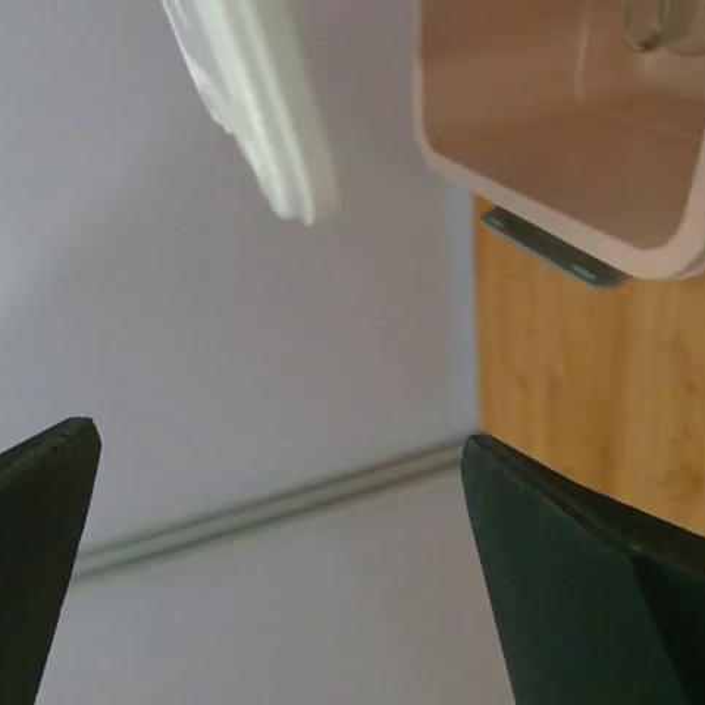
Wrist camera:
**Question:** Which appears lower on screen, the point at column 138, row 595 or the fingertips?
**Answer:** The point at column 138, row 595.

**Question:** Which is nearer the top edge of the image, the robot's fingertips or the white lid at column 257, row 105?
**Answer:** The white lid at column 257, row 105.

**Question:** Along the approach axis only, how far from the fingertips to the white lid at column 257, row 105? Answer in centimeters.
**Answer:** Approx. 9.0 cm.

